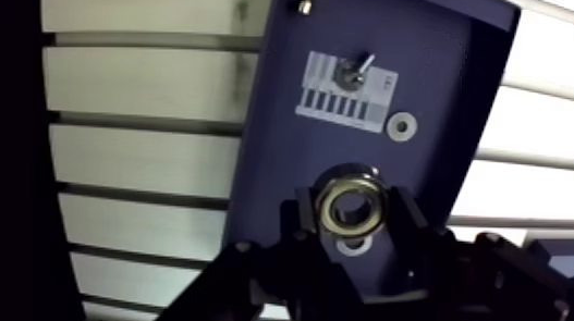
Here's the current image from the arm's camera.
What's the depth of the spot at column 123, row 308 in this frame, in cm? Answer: approximately 29.9 cm
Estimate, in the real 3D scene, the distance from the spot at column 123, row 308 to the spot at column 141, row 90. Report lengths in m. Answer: approximately 0.178 m
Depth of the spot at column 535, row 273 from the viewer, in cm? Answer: approximately 10.9 cm
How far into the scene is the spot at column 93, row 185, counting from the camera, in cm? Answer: approximately 26.3 cm
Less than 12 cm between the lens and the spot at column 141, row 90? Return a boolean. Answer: false
